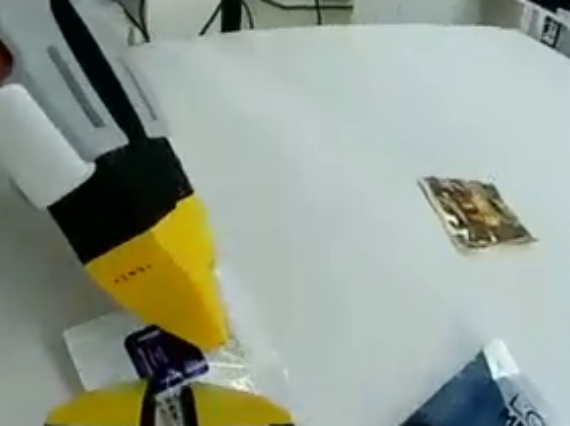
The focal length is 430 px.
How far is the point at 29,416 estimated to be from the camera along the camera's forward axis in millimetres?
110

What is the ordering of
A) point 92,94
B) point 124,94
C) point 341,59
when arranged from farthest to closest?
point 341,59
point 124,94
point 92,94

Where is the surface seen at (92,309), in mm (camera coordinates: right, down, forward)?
(-72, 38, 150)

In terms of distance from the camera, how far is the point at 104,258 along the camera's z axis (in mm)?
103

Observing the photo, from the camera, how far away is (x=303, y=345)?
0.157 metres

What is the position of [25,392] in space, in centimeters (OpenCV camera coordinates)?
(-8.3, 6.3, 11.6)

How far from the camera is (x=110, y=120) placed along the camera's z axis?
0.107 meters

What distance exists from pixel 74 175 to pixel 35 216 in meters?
0.113

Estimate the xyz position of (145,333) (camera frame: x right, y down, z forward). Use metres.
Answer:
(-0.045, 0.041, 0.134)

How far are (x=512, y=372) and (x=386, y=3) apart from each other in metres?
2.772

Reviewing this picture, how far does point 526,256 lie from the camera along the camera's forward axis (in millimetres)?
222

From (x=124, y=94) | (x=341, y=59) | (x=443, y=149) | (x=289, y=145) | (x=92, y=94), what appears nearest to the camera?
(x=92, y=94)

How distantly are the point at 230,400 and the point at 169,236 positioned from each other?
0.046m

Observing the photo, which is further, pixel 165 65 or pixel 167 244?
pixel 165 65

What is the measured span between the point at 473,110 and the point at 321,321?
29.7 cm

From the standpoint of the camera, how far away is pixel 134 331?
0.480 ft

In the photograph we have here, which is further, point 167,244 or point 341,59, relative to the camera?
point 341,59

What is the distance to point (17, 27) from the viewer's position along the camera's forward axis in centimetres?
8.4

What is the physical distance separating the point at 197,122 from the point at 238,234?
10.6 centimetres

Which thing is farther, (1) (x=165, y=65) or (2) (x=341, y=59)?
(2) (x=341, y=59)

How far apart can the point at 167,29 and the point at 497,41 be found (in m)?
1.543

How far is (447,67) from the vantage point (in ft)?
1.516

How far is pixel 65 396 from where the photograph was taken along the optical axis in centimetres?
12.0
